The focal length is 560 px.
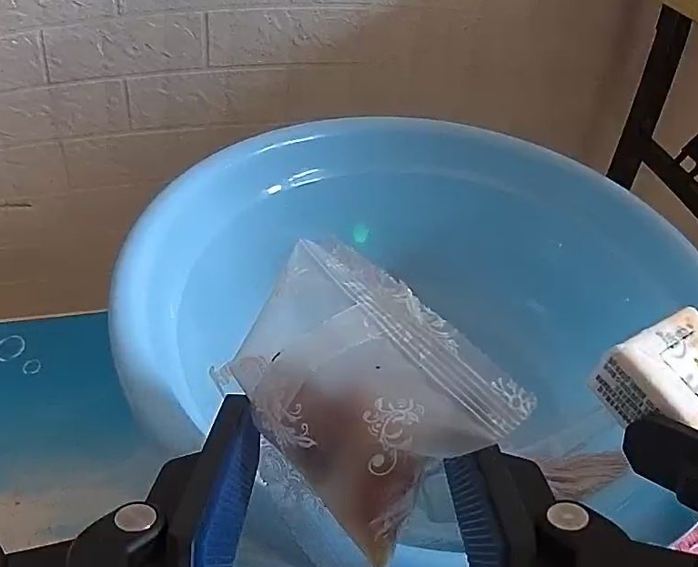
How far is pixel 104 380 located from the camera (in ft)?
0.869

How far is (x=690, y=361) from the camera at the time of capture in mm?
138

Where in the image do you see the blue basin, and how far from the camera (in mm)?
(171, 306), 202 mm

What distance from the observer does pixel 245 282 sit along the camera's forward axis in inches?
10.56

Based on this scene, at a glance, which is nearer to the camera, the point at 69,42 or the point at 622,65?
the point at 69,42

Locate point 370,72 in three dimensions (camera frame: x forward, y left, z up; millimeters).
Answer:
(647, -27, 256)

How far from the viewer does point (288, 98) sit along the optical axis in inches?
25.64

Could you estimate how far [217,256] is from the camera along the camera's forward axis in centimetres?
24.8

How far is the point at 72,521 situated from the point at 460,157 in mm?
267

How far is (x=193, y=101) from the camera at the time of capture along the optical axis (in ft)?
2.060

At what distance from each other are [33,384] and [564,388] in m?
0.275

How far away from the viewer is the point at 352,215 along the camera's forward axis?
0.990 feet

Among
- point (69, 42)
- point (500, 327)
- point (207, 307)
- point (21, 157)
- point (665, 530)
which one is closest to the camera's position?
point (665, 530)

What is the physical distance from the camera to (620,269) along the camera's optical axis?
0.261 meters

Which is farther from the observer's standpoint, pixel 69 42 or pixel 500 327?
pixel 69 42

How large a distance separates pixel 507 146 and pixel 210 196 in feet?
0.532

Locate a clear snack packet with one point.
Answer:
(367, 424)

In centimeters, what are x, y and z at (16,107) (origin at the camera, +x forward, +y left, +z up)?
(57.3, 40.6, 21.1)

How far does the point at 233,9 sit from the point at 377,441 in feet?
1.901
